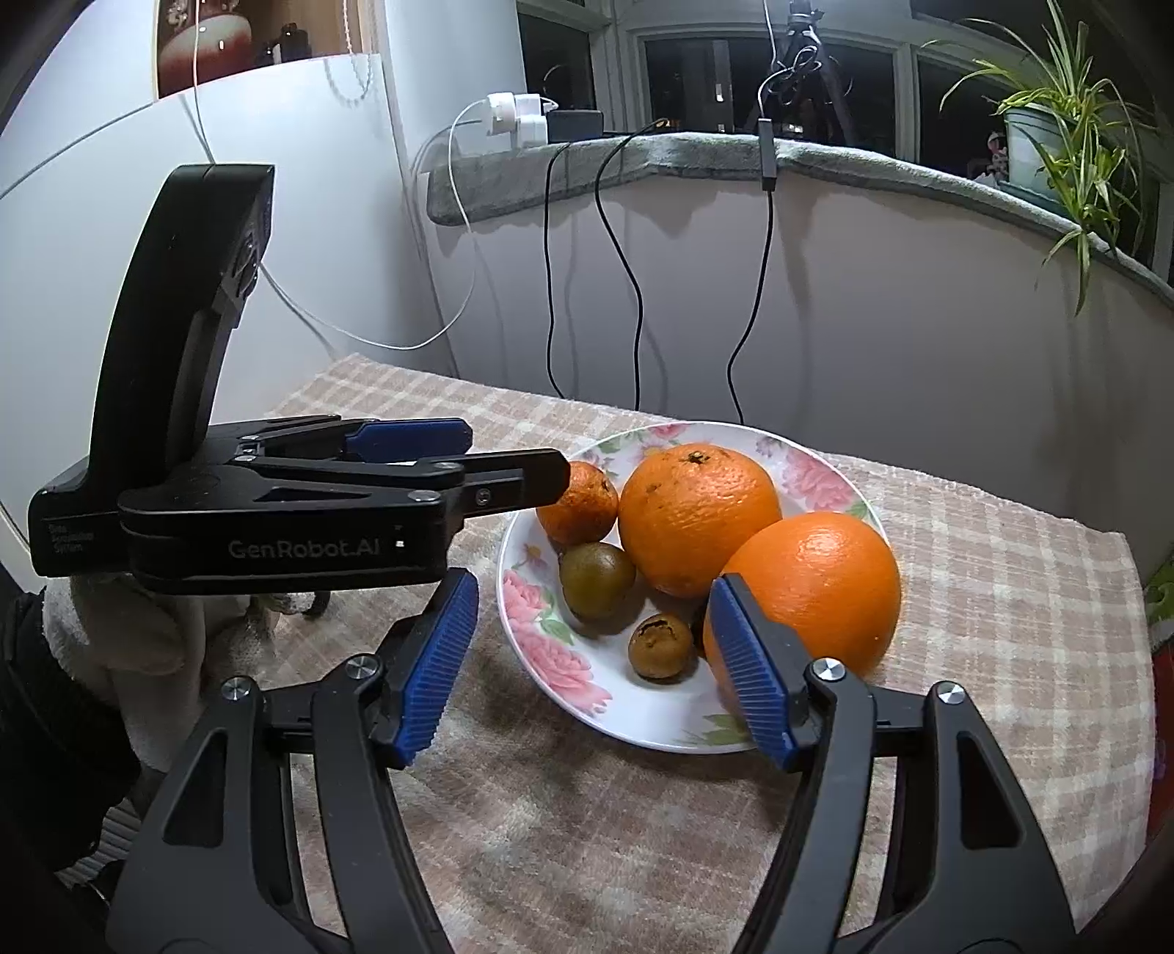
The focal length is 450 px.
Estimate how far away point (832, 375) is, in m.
0.402
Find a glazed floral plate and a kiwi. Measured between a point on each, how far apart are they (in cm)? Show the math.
Glazed floral plate: at (580, 667), depth ~ 16.0 cm
Kiwi: at (596, 574), depth ~ 18.0 cm
Offset across the image ~ 3.3 cm
Depth offset = 18.0 - 16.0 = 2.0 cm
Distance = sqrt(offset across the image**2 + depth offset**2) = sqrt(3.3**2 + 2.0**2) = 3.9 cm
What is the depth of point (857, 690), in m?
0.064
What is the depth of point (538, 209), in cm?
43.7
